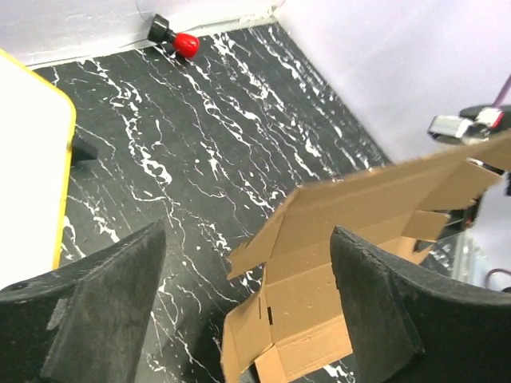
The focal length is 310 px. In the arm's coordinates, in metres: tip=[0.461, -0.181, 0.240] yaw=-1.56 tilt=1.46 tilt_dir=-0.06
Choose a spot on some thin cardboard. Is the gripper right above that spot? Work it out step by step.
Thin cardboard: at (288, 330)
Spot straight below the gripper: (127, 314)
Error right in the picture ≈ 0.191 m
Error up in the picture ≈ 0.002 m
Picture right, in the arm's axes = (cos(yaw), sin(yaw)) = (cos(-1.56), sin(-1.56)) = (0.011, -1.000)
Picture up, in the arm's axes = (-sin(yaw), cos(yaw)) = (1.000, 0.011)
Move = error right × picture right + error up × picture up = 0.191 × (0.011, -1.000) + 0.002 × (1.000, 0.011) = (0.004, -0.191) m
New position = tip + move = (0.461, -0.181) + (0.004, -0.191) = (0.465, -0.372) m
Distance to move = √(0.004² + (-0.191)²) = 0.191 m
Lined up (within 0.02 m)? 0.191 ≥ 0.02, so no
